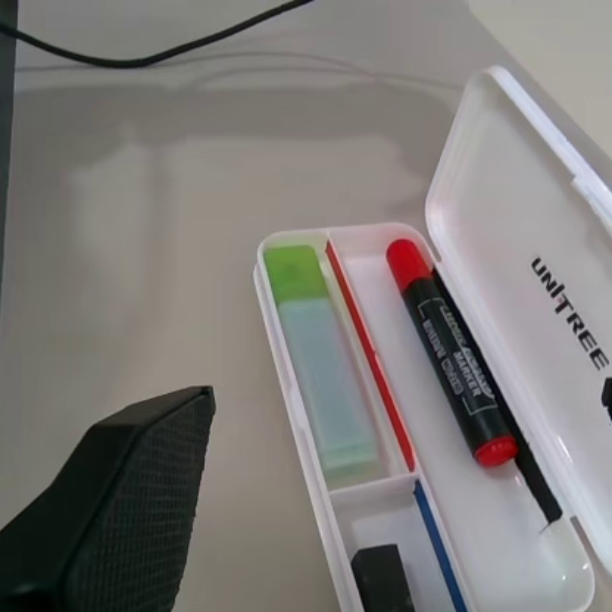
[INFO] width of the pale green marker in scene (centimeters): 2.6
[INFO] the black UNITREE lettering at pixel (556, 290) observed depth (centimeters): 22.2
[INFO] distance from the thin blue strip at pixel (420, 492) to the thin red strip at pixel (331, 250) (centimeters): 12.7
